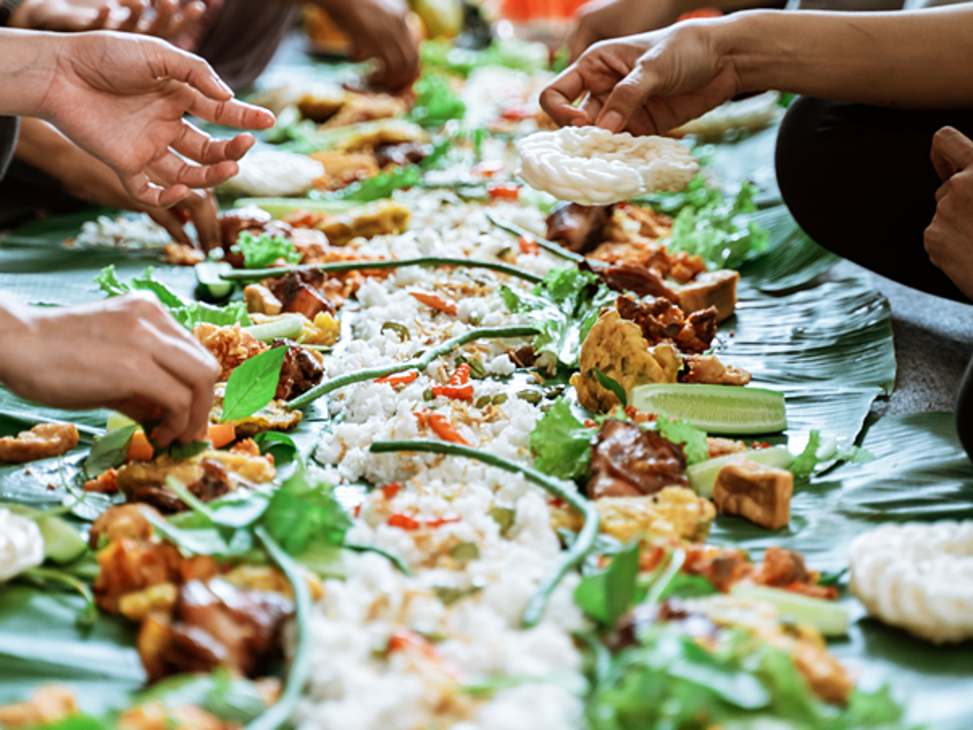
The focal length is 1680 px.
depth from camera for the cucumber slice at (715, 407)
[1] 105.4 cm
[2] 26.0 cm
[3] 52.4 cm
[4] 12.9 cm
1
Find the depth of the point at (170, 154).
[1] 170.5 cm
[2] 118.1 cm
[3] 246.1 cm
2
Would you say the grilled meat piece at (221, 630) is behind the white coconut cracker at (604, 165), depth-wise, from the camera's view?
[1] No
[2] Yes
1
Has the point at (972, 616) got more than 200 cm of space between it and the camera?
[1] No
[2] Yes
1
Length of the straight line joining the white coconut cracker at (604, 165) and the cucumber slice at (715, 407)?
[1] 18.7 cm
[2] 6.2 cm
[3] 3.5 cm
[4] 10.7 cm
1
